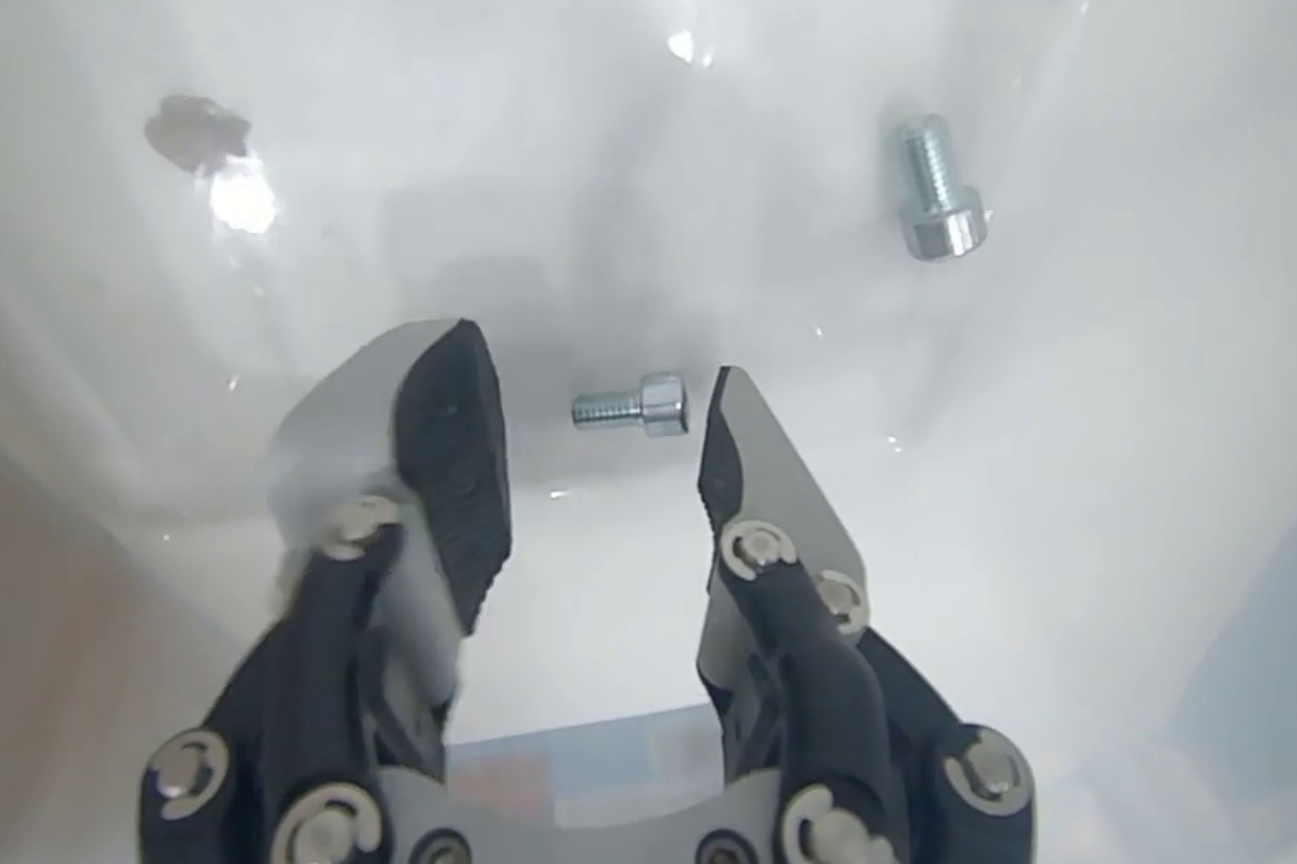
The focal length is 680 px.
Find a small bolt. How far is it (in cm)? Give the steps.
Position in the image: (943, 222)
Endpoints: (923, 117), (951, 256)
Apparent size = √((951 − 923)² + (256 − 117)²) = 142 px
True size ≈ 2.7 cm
Distance = focal length × true size / apparent size = 680 × 2.7 / 142 = 12.9 cm
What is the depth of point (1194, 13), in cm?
10.9
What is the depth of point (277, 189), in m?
0.13
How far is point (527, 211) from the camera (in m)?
0.13
